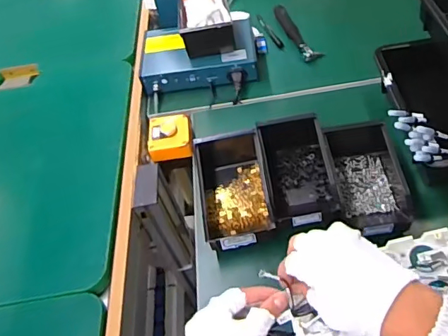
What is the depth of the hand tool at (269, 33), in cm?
106.3
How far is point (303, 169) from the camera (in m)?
0.714
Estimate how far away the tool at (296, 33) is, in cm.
103.6
